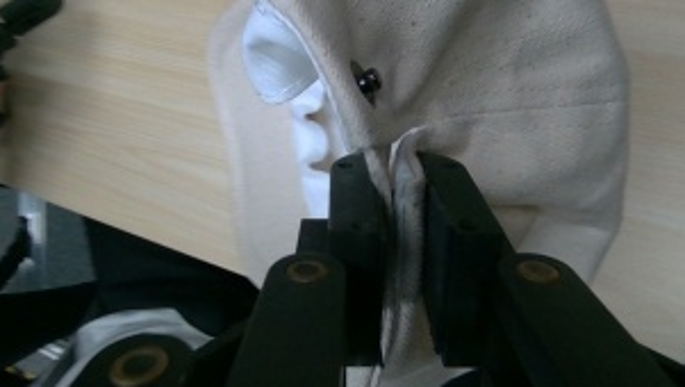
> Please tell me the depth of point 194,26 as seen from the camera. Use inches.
12.9 in
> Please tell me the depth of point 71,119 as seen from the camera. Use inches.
15.5 in
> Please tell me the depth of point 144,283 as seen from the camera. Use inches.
18.6 in
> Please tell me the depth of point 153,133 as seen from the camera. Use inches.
14.3 in
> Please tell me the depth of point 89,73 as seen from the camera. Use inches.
14.8 in
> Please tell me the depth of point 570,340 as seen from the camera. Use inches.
2.3 in
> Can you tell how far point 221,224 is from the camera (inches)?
14.0 in
